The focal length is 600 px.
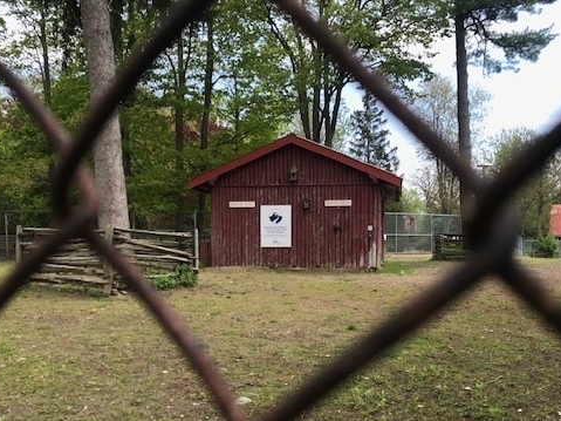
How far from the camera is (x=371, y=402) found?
12.5 ft

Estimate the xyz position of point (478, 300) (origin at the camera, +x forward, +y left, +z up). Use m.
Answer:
(8.22, -2.77, -1.26)

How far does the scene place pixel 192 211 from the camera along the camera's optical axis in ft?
71.7

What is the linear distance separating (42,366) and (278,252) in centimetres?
1046

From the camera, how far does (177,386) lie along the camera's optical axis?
4324mm

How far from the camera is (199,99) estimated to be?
65.9 feet

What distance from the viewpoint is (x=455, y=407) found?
373cm

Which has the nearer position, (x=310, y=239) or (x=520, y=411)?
(x=520, y=411)

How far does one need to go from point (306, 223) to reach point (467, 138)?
6.74 m

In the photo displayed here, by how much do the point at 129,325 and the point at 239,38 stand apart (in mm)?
15542

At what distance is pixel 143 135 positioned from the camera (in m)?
19.9

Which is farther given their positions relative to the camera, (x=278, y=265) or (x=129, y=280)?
(x=278, y=265)

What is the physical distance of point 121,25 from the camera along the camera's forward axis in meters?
14.3

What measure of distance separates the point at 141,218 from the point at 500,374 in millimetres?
19289

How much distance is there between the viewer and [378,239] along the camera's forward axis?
15.4m

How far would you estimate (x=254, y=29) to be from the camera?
20.7 metres

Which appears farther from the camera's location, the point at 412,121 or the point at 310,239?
the point at 310,239

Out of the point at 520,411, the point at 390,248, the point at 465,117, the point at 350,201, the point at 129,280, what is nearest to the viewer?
the point at 129,280

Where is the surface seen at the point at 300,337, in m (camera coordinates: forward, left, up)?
(5.99, -0.20, -1.27)

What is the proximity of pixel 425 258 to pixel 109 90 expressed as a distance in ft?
73.0

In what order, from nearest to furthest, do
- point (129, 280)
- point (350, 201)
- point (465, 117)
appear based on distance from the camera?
point (129, 280) < point (350, 201) < point (465, 117)

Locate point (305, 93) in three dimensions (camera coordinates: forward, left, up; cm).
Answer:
(2131, -89, 420)

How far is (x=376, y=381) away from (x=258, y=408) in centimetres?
97
